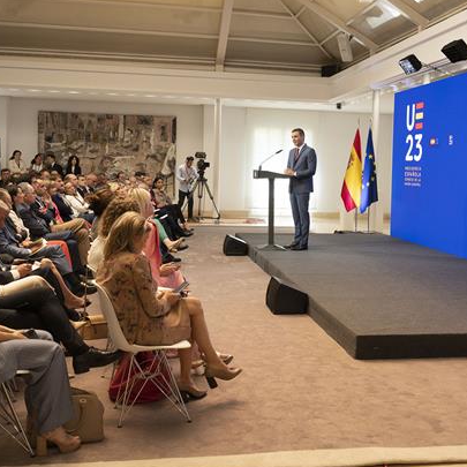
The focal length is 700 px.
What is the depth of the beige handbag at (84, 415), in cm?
320.1
